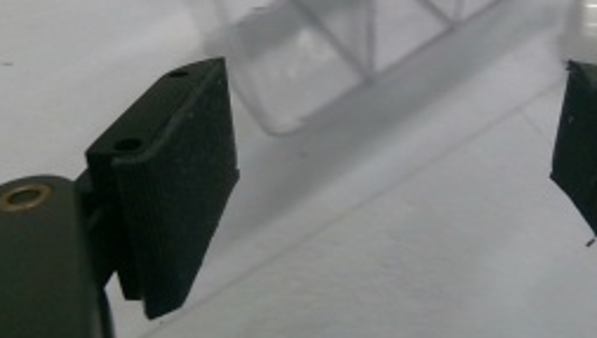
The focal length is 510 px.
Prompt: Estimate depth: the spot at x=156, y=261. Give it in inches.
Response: 3.3 inches

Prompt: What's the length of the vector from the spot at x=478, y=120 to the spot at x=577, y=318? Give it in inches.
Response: 2.8 inches

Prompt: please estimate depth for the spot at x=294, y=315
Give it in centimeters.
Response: 15.4 centimeters

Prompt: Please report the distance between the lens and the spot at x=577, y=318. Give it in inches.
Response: 5.6 inches

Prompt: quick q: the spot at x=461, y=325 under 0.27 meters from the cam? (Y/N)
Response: Y

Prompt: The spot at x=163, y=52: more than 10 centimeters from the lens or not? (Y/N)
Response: Y

